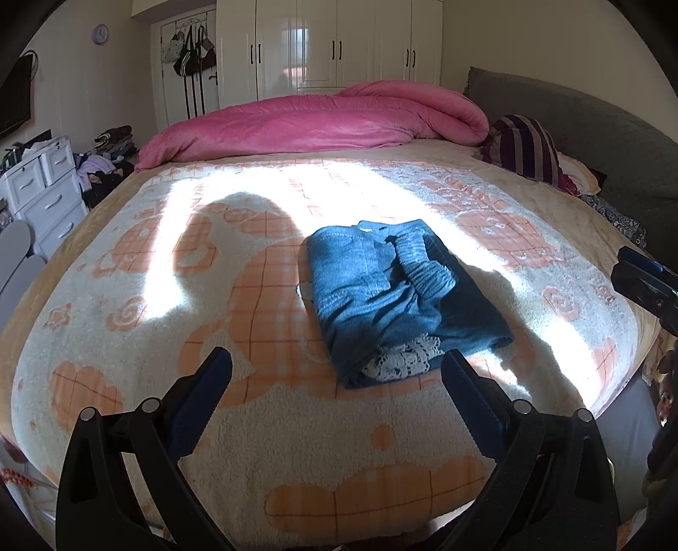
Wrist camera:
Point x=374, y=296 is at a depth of 219 mm.
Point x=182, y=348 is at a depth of 219 mm.
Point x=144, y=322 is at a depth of 237 mm.
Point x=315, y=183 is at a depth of 535 mm.
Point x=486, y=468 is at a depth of 144 mm.
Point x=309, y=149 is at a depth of 774 mm.
